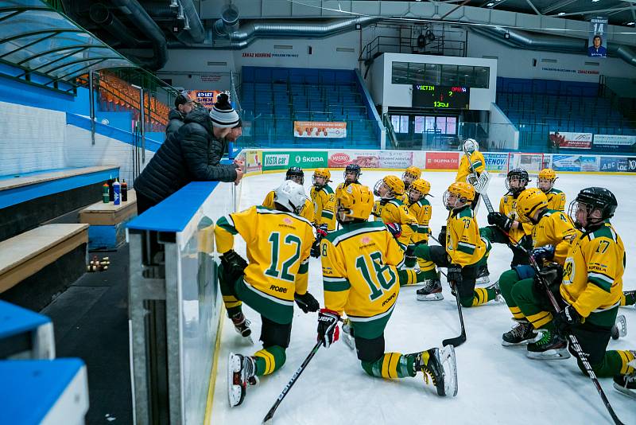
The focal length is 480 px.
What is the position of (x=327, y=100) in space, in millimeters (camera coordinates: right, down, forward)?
(485, -5930, 25500)

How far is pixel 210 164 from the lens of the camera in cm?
316

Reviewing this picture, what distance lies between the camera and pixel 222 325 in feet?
12.1

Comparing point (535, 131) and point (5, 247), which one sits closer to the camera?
point (5, 247)

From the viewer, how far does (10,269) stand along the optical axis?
3213 millimetres

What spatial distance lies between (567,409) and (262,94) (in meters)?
24.3

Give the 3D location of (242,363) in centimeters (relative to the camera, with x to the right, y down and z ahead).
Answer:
(-40, 81, 257)

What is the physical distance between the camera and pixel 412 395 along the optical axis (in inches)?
109

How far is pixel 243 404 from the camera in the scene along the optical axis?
258 cm

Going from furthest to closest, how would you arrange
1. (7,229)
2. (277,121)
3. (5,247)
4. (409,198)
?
(277,121)
(409,198)
(7,229)
(5,247)

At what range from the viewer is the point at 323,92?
2592 cm

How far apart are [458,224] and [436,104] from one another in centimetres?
2162

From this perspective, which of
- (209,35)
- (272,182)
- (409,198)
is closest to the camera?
(409,198)

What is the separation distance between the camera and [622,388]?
9.25 ft

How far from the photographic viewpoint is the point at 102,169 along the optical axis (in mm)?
7324

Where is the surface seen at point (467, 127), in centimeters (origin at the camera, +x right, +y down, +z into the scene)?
(644, -364, 2062)

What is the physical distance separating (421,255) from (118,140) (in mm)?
6253

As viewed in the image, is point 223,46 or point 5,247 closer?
point 5,247

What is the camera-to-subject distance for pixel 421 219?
5.70 metres

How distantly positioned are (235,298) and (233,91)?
1582 centimetres

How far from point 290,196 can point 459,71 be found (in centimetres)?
2472

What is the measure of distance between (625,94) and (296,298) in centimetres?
3340

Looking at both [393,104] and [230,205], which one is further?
[393,104]
